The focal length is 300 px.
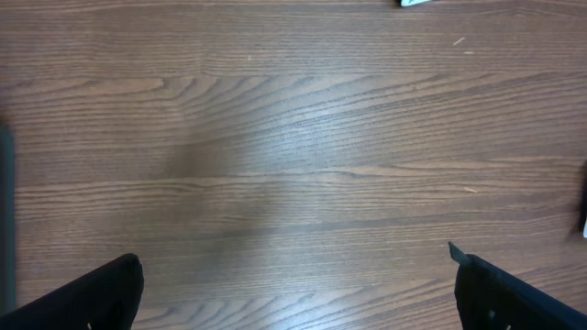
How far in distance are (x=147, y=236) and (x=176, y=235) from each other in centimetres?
3.6

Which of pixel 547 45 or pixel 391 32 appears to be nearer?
pixel 391 32

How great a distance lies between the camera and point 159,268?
372 millimetres

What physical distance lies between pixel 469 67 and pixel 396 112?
12.4cm

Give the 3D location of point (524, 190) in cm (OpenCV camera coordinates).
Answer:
(33.2, 3.5, 42.8)

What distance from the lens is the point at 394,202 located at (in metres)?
0.405

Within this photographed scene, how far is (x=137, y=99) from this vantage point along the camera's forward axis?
362 millimetres

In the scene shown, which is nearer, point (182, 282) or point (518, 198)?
point (182, 282)

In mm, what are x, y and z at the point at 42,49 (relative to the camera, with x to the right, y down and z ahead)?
(-298, -138, 348)

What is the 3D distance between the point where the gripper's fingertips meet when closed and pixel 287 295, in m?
0.326

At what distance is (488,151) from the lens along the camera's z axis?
41.9 cm

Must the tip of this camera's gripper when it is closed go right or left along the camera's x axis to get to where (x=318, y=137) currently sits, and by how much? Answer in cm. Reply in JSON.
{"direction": "right", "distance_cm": 3.1}

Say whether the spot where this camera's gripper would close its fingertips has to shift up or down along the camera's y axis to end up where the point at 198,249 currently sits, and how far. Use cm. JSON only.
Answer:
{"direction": "down", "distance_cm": 7.2}

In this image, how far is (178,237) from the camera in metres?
0.373

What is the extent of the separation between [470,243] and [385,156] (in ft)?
0.587

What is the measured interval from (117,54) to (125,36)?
0.079 ft

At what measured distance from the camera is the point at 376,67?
0.395m

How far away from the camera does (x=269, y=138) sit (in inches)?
15.03

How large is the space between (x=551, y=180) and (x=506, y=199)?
77 mm

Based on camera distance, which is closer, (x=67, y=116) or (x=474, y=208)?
(x=67, y=116)

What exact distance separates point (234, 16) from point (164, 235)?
288 mm

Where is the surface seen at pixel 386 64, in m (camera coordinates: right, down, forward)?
(0.122, -0.136, 0.397)

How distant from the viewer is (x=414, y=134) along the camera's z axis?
40.5 centimetres

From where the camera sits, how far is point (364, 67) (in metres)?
0.394

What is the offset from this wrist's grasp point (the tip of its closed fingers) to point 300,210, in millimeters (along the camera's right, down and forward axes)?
(7, 24, 294)
